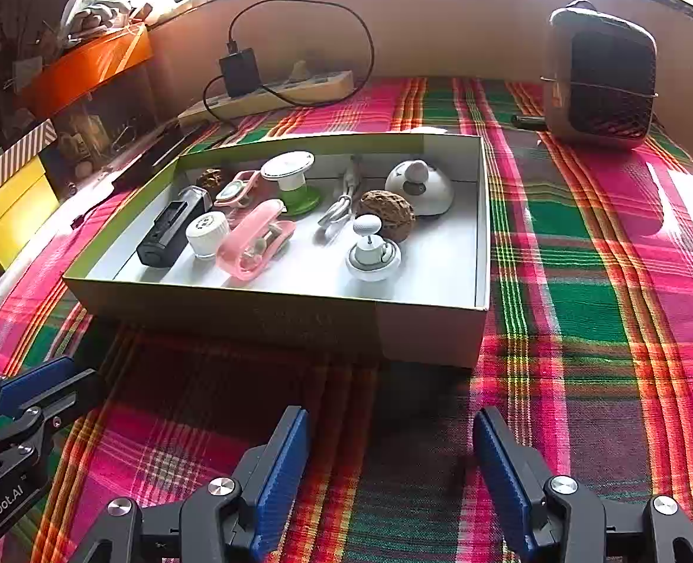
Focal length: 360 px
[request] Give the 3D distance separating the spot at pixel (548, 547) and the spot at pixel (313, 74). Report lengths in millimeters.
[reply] 594
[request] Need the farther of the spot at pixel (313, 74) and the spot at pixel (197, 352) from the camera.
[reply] spot at pixel (313, 74)
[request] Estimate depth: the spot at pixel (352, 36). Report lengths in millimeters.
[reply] 467
